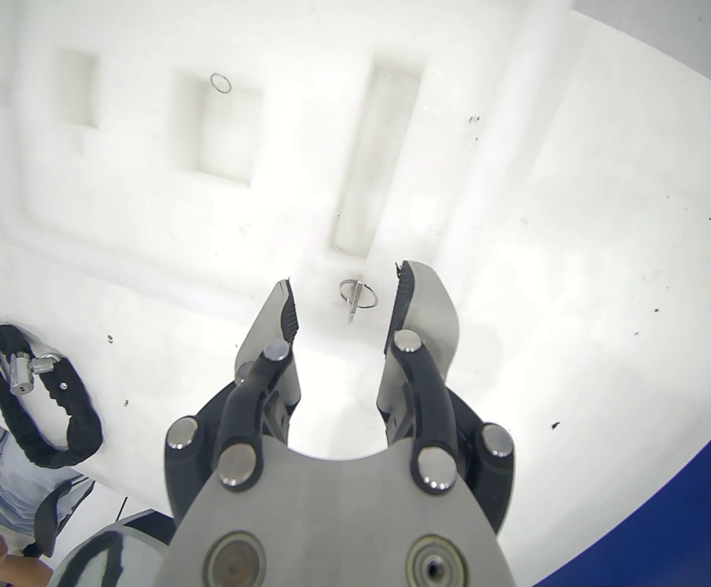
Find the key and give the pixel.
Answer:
[359, 294]

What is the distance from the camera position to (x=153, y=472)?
1.024 ft

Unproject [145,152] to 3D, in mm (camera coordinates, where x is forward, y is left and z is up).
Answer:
(167, 130, 83)

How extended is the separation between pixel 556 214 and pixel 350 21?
0.509 feet

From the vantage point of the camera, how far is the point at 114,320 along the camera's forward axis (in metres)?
0.23

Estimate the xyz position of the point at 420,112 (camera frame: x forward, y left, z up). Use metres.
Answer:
(0.142, -0.041, 0.092)

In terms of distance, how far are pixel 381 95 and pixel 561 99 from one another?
0.10m

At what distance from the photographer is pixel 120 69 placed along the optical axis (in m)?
0.15

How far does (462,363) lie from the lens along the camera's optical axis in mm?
191

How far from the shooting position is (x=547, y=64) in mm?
125

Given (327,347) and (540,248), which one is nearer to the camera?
(540,248)

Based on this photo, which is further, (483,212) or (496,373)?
(496,373)

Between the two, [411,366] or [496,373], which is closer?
[411,366]

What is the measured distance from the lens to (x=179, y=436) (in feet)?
0.21

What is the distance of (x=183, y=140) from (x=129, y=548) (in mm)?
642

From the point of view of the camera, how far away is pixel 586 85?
4.92 inches

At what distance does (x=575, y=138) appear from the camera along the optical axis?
0.440 ft

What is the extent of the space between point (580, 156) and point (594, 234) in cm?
4.7
